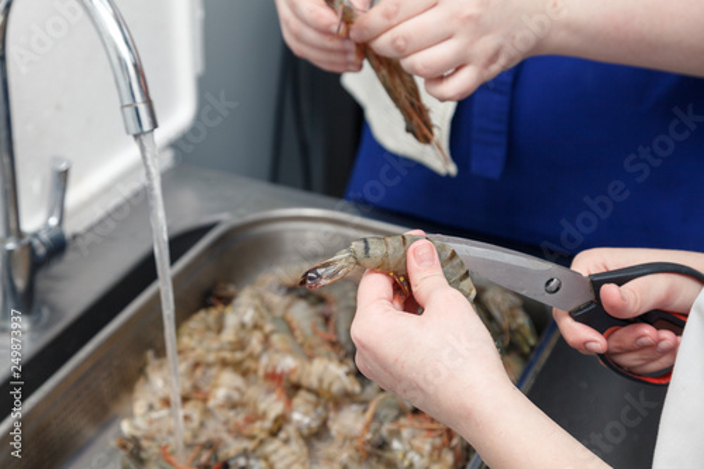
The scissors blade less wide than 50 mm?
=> Yes.
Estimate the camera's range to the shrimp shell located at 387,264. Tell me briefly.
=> Maybe 688 mm.
